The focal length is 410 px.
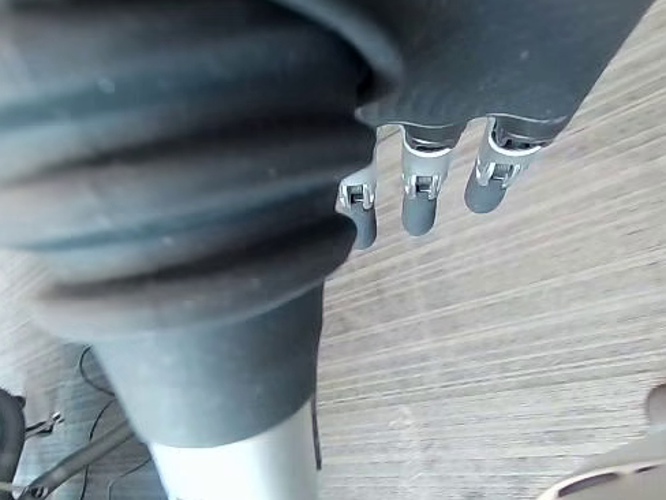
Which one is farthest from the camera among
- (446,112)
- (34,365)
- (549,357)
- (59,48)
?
(34,365)

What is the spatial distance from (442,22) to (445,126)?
42 mm

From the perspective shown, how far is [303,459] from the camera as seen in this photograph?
0.230 ft

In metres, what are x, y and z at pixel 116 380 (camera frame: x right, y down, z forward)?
(-0.032, 0.019, 0.058)

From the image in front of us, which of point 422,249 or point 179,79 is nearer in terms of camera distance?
point 179,79

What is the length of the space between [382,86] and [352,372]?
2.195ft

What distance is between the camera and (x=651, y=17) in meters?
0.543

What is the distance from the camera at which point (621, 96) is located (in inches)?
21.53

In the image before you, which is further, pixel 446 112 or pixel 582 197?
pixel 582 197

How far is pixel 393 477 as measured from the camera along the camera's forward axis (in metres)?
0.630

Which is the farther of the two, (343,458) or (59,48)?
(343,458)

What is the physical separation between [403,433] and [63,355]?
109.1cm

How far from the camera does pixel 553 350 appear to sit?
53.8cm

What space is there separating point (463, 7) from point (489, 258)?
566 millimetres

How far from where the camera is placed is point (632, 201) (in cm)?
52.3

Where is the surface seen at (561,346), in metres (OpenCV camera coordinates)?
(0.298, 0.126, 0.535)

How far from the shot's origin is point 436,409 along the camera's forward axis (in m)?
0.608

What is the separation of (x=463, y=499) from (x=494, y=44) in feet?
2.131

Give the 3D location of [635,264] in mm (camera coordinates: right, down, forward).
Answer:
(368, 19, 511)

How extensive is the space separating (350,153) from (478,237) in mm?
591

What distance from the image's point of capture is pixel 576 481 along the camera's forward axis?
0.171m

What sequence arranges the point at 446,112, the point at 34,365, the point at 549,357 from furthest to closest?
the point at 34,365 > the point at 549,357 > the point at 446,112

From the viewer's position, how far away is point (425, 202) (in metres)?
0.193
